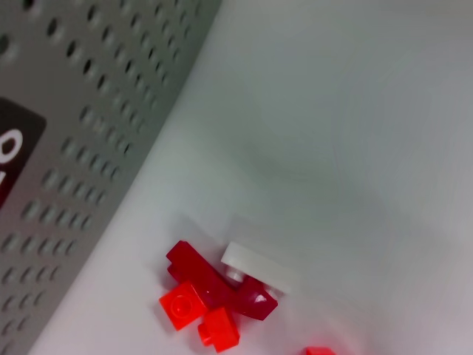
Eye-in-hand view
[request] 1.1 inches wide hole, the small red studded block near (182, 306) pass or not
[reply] Yep.
